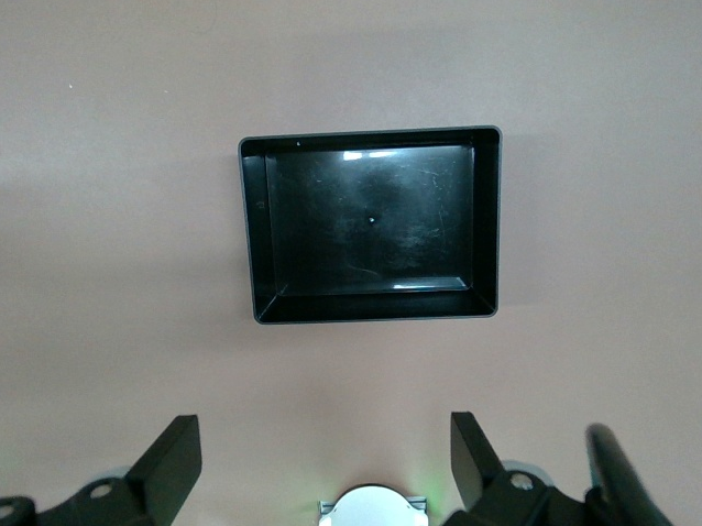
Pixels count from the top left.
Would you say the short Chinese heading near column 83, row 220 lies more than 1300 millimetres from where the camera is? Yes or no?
not visible
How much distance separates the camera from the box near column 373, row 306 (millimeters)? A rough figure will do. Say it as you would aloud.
six hundred three millimetres
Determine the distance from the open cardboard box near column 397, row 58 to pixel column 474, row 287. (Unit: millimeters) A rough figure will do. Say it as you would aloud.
not in the image
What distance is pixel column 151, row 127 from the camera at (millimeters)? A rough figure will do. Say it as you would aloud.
six hundred twenty-two millimetres
